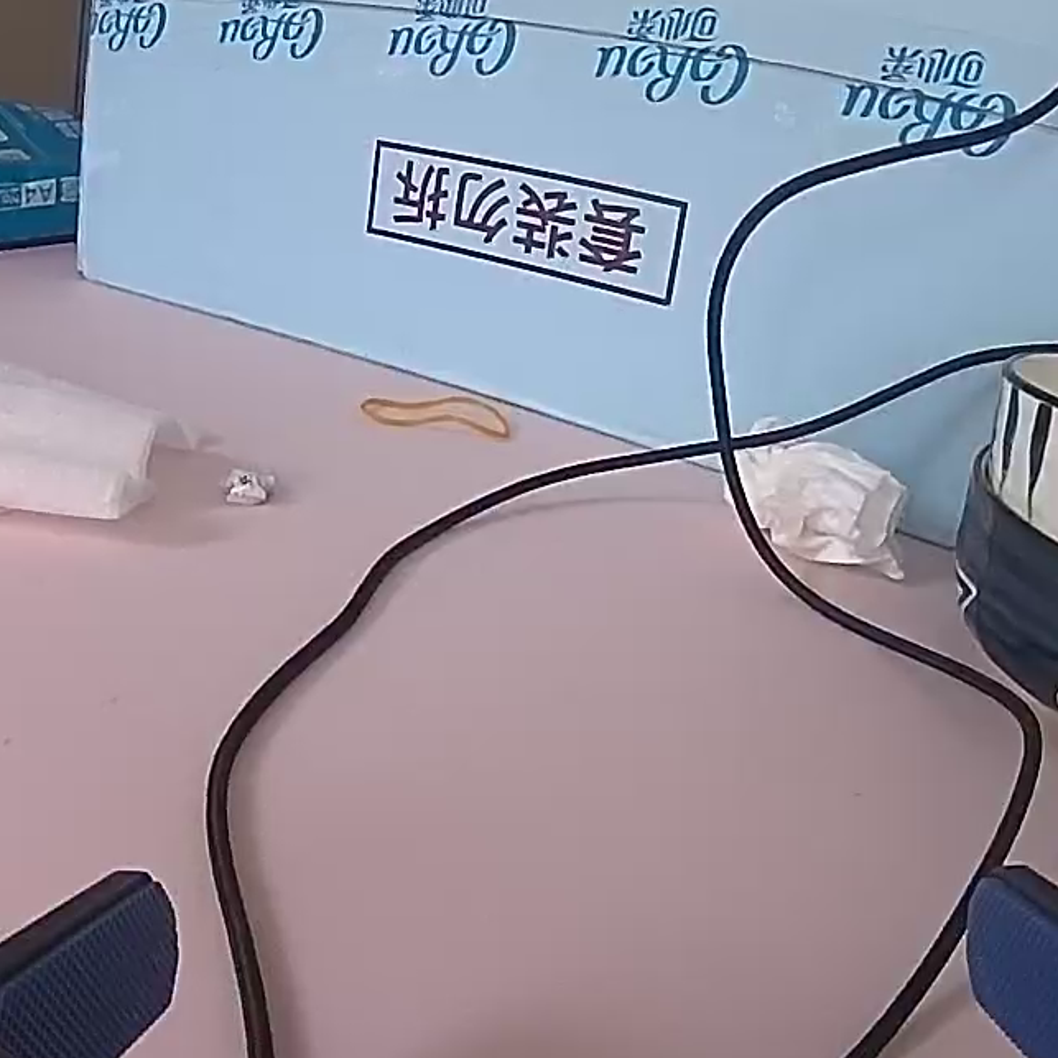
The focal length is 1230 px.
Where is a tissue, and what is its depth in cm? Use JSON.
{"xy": [825, 507], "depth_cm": 33.3}
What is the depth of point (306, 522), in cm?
31.8
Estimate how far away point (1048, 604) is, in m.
0.26
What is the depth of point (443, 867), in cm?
20.6
